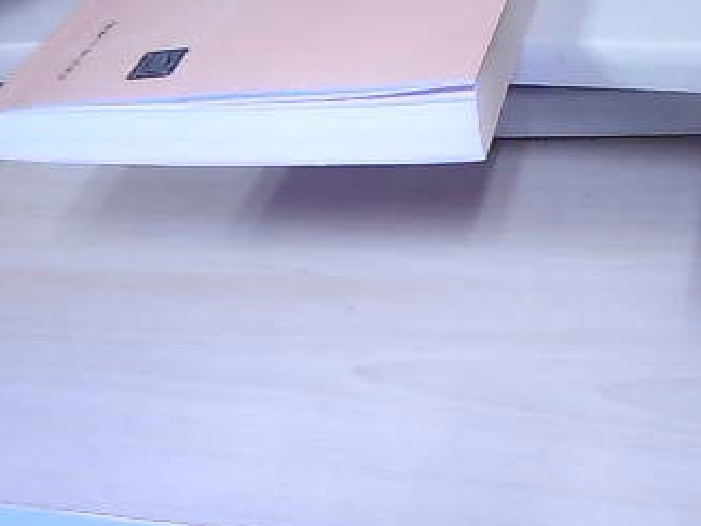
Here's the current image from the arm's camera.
Please report the distance between the lens and the spot at x=415, y=434. 27.3 cm
Say the depth of the spot at x=328, y=214. 35.8 cm
Is the spot at x=645, y=430 more remote from the camera than the spot at x=42, y=154? Write 1 for yes and 0 for no. 0
Out of the spot at x=387, y=117 and the spot at x=85, y=145, which one is the farther away? The spot at x=85, y=145
Work out how far the spot at x=574, y=490 is from the camera's viewpoint. 24.3 cm
